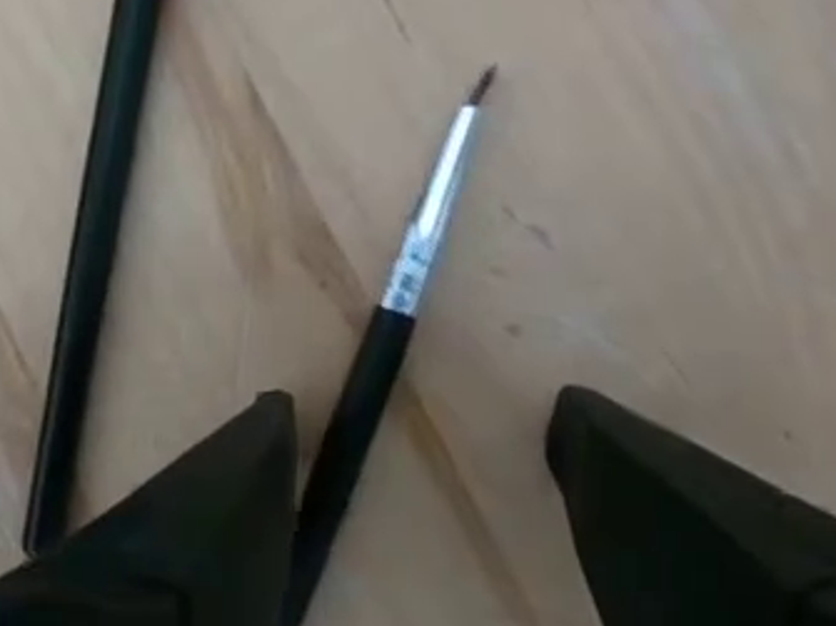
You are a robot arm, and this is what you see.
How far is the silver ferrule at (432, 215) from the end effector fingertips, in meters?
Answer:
0.03 m.
